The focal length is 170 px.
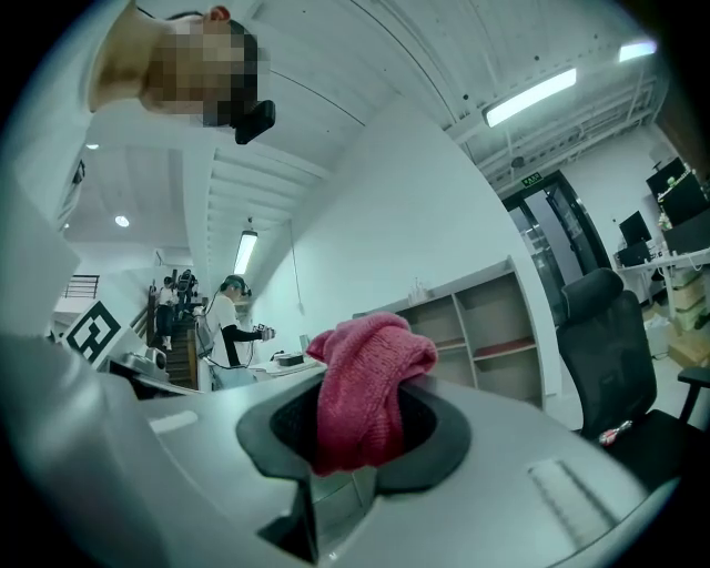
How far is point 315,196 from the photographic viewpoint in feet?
5.786

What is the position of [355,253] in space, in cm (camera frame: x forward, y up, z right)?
(125.3, 22.4, 0.2)

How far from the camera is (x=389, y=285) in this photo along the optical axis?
1.018m

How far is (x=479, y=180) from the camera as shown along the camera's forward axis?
63.4 centimetres

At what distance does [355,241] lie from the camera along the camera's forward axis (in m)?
1.258

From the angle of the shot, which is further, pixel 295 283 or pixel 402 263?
pixel 295 283

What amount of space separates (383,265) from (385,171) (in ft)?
2.261

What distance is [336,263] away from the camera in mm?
1420

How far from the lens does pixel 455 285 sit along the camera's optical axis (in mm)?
732

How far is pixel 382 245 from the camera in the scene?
1.073m

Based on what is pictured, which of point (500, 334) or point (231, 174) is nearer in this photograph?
point (500, 334)

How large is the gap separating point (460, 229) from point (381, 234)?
0.502 metres

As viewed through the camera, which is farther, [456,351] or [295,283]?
[295,283]

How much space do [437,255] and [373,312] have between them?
1.750ft

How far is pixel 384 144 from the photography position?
3.497 feet

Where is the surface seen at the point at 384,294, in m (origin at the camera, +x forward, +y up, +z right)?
(1.046, -0.072, 0.184)

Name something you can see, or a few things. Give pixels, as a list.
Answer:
- bunched pink knitted cloth (373, 362)
- bunched red cloth (373, 384)

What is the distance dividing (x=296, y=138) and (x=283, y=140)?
12.3 centimetres
